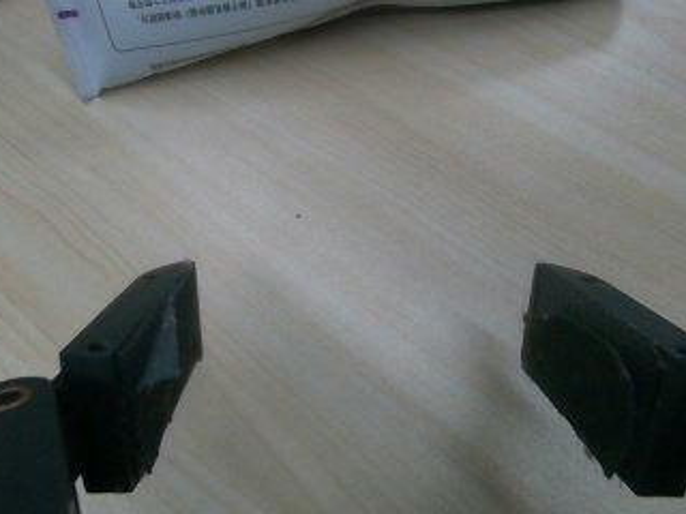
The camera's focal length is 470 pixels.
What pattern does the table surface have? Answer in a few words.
Light wood grain

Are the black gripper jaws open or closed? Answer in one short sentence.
The gripper jaws are open.

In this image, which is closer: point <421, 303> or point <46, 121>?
point <421, 303>

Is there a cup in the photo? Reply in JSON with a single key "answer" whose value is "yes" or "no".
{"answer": "no"}

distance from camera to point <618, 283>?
5.1 in

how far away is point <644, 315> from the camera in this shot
2.8 in

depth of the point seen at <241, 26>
5.6 in

